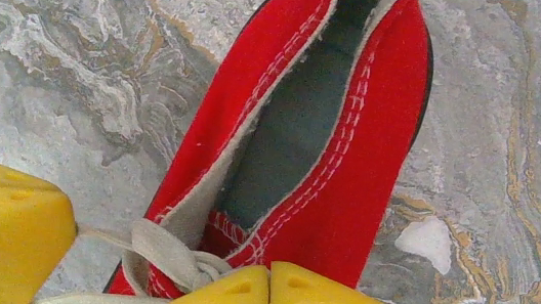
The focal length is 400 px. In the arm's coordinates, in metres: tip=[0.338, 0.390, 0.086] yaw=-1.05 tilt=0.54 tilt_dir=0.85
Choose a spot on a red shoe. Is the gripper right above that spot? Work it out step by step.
Red shoe: pixel (287, 164)
Where the gripper would land: (278, 270)
Offset right in the picture ≈ 0.003 m
Offset up in the picture ≈ 0.029 m
Picture right, in the arm's axes = (cos(yaw), sin(yaw)) = (cos(-1.05), sin(-1.05)) = (0.498, -0.867)
Picture up, in the arm's axes = (-sin(yaw), cos(yaw)) = (0.867, 0.498)
Move = offset right × picture right + offset up × picture up = 0.003 × (0.498, -0.867) + 0.029 × (0.867, 0.498) = (0.027, 0.012) m
Target = tip + move = (0.338, 0.390) + (0.027, 0.012) = (0.365, 0.402) m
Distance to move = √(0.027² + 0.012²) = 0.030 m
Lined up (within 0.02 m)? 0.030 ≥ 0.02, so no
